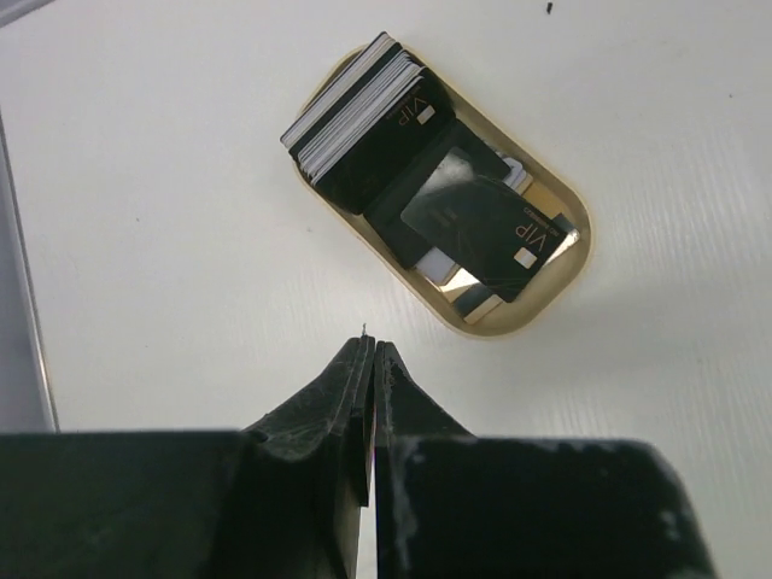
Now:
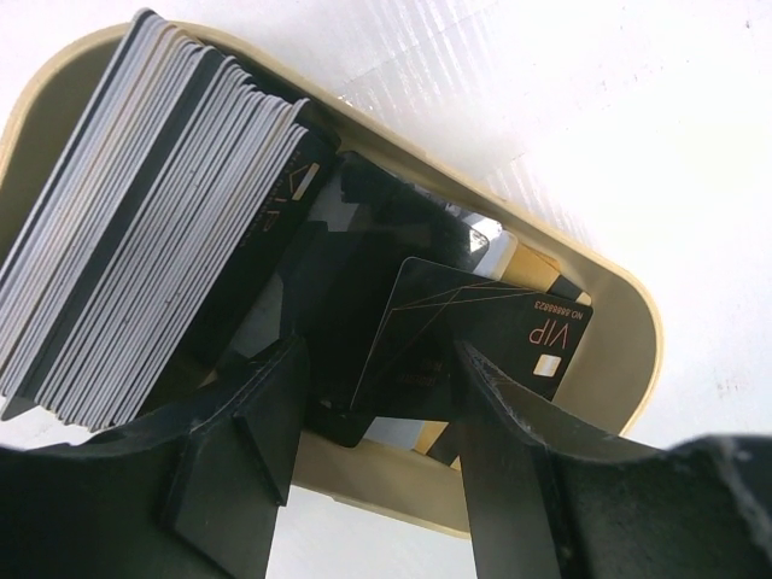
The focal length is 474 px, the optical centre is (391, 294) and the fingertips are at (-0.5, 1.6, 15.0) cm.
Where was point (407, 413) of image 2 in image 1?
[432, 238]
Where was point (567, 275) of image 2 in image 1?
[566, 215]
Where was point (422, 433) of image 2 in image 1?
[450, 275]
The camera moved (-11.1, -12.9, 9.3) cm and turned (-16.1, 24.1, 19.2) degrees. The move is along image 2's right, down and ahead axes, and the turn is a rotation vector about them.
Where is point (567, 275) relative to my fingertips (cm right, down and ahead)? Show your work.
In image 1: (566, 215)
Lens distortion: small
Corrected for the turn = (566, 215) rotated by (16.1, -24.1, -19.2) degrees = (308, 52)
Disparity in x = 308 - 567 = -259 px
Pixels from centre = 308 - 391 = -83 px
Depth = (focal length * move right - pixels from centre * move ahead) / disparity = (474 * (-11.1) - (-83) * 9.3) / (-259) = (-5261.4 - (-771.9)) / (-259) = -4489.5 / (-259) = 17.3 cm
Right of the camera = (x - centre x) * depth / focal length = (567 - 391) * 17.3 / 474 = 6.4 cm
Down from the camera = (y - centre y) * depth / focal length = (275 - 294) * 17.3 / 474 = -0.7 cm
From the fingertips = (right, down, depth) - fingertips = (6.4, -0.7, 17.3) - (-0.5, 1.6, 15.0) = (6.9, -2.3, 2.3) cm
Between the fingers? no
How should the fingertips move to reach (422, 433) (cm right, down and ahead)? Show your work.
In image 1: (450, 275)
Lens distortion: small
Corrected for the turn = (450, 275) rotated by (16.1, -24.1, -19.2) degrees = (211, 148)
Disparity in y = 148 - 433 = -285 px
Pixels from centre = 148 - 294 = -146 px
Depth = (focal length * move down - pixels from centre * move ahead) / disparity = (474 * (-12.9) - (-146) * 9.3) / (-285) = (-6114.6 - (-1357.8)) / (-285) = -4756.8 / (-285) = 16.7 cm
Right of the camera = (x - centre x) * depth / focal length = (422 - 391) * 16.7 / 474 = 1.1 cm
Down from the camera = (y - centre y) * depth / focal length = (433 - 294) * 16.7 / 474 = 4.9 cm
From the fingertips = (right, down, depth) - fingertips = (1.1, 4.9, 16.7) - (-0.5, 1.6, 15.0) = (1.6, 3.3, 1.7) cm
Between the fingers? no
